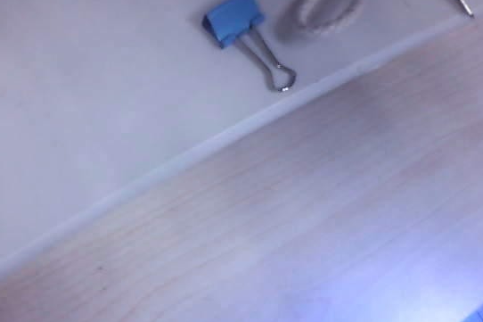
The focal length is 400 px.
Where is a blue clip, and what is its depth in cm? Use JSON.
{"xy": [237, 16], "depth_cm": 18.6}
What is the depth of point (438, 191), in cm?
26.3
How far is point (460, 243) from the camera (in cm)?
25.9
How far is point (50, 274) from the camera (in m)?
0.210
